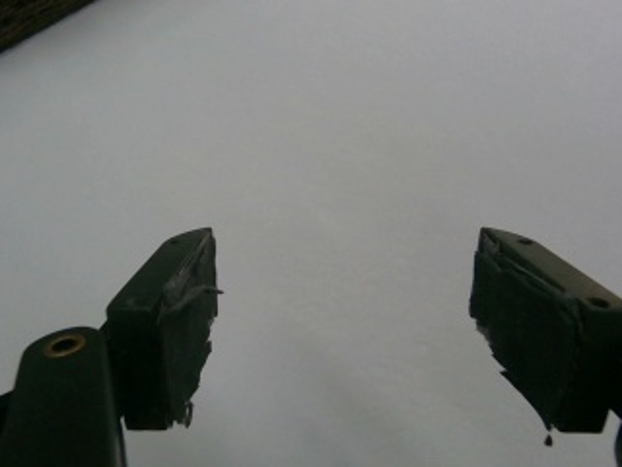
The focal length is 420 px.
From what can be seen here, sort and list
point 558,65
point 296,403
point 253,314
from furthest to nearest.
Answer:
point 558,65, point 253,314, point 296,403

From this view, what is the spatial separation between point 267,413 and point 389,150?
15.4 centimetres

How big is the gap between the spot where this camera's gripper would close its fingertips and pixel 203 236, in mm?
37

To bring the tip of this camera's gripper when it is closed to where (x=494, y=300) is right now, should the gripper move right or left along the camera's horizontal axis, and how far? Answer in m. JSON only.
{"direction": "right", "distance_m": 0.031}

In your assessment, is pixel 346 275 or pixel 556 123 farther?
pixel 556 123

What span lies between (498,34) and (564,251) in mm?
164

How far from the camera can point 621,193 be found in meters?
0.221

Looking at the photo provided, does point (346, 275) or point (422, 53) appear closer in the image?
point (346, 275)

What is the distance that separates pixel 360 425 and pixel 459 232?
10.5cm

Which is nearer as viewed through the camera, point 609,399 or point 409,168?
point 609,399

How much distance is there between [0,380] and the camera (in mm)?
193

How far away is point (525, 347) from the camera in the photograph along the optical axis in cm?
8.0

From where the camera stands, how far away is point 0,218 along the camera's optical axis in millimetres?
235

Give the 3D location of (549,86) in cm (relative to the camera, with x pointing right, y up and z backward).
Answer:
(14.7, 9.1, -26.0)

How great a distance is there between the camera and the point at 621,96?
253 mm

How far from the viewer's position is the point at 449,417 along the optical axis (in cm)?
17.5

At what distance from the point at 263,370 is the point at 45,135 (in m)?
0.205

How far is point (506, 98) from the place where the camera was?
0.845 feet

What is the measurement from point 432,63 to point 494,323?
0.756 feet

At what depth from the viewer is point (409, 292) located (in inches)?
7.95

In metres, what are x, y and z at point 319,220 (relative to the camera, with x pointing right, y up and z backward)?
(0.005, 0.007, -0.224)

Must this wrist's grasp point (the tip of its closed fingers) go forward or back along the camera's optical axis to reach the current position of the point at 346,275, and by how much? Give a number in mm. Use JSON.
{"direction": "forward", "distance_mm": 96}

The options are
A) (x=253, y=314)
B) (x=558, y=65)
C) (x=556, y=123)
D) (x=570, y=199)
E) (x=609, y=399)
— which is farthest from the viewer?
(x=558, y=65)

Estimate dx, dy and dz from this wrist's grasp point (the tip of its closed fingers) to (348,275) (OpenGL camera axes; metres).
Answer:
(0.010, -0.014, -0.096)

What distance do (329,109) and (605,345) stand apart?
219mm

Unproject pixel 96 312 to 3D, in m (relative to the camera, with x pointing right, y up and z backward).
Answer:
(-0.105, -0.039, -0.206)

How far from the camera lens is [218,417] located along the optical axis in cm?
18.0
